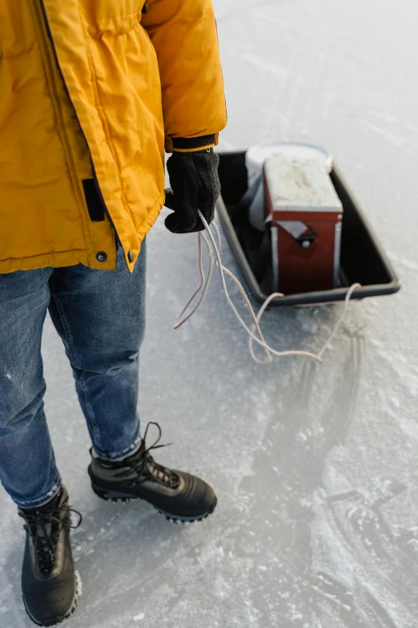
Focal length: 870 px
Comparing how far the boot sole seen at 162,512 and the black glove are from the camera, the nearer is the black glove.
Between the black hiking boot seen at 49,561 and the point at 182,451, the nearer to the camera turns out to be the black hiking boot seen at 49,561.
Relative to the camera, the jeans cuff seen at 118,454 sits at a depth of 197 centimetres.
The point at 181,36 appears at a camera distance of 157 centimetres.
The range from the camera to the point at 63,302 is 169 centimetres.
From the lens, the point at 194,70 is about 160 centimetres away.
